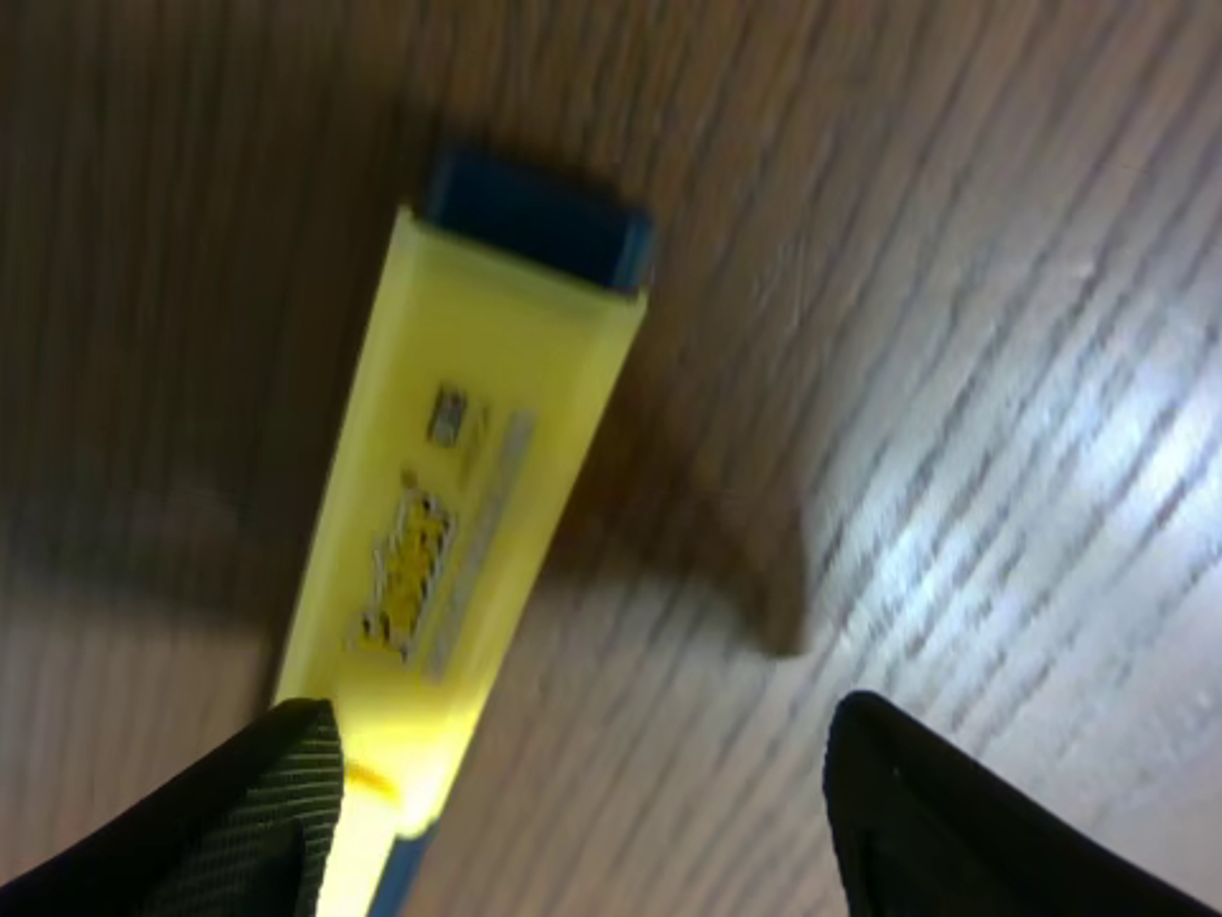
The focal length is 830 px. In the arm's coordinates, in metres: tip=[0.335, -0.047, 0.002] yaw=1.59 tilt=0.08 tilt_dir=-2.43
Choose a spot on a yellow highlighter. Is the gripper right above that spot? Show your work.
Yellow highlighter: pixel (512, 296)
Going straight down, the gripper lands at: (581, 669)
Offset right in the image: about -0.006 m
Offset up in the image: about 0.053 m
Image right, in the arm's axes = (cos(yaw), sin(yaw)) = (cos(1.59), sin(1.59)) = (-0.019, 1.000)
Image up, in the arm's axes = (-sin(yaw), cos(yaw)) = (-1.000, -0.019)
Move = offset right * image right + offset up * image up = -0.006 * (-0.019, 1.000) + 0.053 * (-1.000, -0.019) = (-0.053, -0.007) m
Target = tip + move = (0.335, -0.047) + (-0.053, -0.007) = (0.282, -0.054) m
Distance to move = sqrt((-0.053)^2 + (-0.007)^2) = 0.053 m
Lined up (within 0.02 m)? 0.053 >= 0.02, so no
